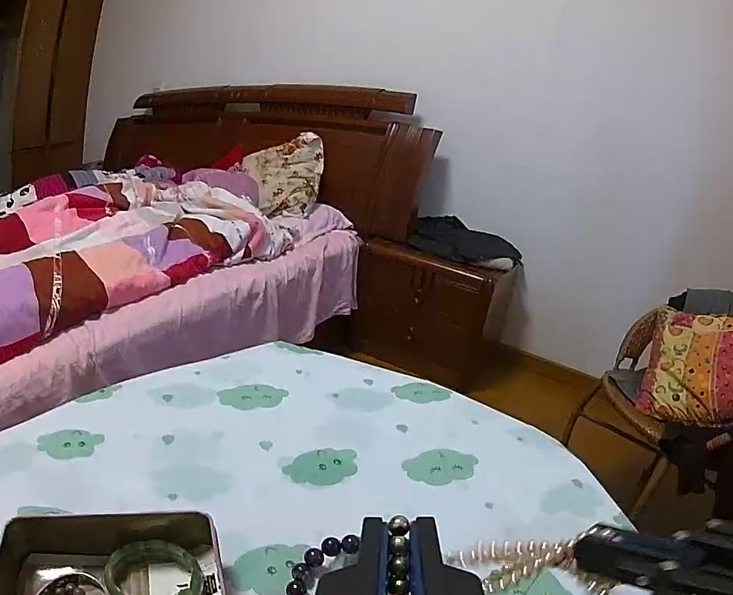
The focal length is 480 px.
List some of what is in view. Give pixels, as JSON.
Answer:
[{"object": "pearl strand", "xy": [515, 559]}, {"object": "green bangle", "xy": [155, 571]}, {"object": "dark bead string", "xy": [397, 583]}]

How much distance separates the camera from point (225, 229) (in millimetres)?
1376

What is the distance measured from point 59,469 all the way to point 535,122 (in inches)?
74.05

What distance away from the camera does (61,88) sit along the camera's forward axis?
261.8 cm

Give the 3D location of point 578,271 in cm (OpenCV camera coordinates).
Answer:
(84.2, -13.6, 178.1)

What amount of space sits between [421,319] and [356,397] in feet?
4.077

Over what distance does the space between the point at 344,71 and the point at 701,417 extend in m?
1.943

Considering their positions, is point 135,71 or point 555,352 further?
point 135,71

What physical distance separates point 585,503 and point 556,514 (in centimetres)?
3.5

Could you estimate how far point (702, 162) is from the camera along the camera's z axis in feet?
4.792

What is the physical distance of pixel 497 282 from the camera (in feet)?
5.228

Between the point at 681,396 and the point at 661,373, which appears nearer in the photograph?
the point at 681,396

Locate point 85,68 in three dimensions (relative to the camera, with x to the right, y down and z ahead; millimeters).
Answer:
(-2030, -1817, 2754)

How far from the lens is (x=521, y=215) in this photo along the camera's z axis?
6.028ft

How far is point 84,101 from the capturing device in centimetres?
286.3

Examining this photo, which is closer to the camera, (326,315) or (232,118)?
(326,315)

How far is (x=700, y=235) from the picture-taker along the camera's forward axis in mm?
1523

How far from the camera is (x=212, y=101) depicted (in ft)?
7.304
